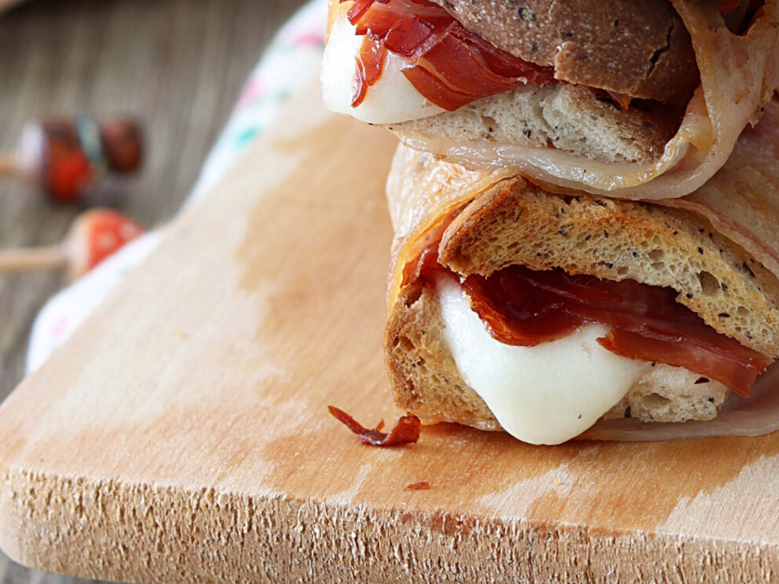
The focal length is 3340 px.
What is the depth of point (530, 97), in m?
0.501
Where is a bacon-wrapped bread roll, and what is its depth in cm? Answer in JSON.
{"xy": [546, 48], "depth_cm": 48.9}
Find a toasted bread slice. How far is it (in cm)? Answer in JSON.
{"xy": [578, 250], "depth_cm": 50.2}
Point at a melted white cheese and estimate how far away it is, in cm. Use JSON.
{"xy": [535, 374], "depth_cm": 50.1}
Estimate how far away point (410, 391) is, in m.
0.509
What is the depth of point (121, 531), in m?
0.498
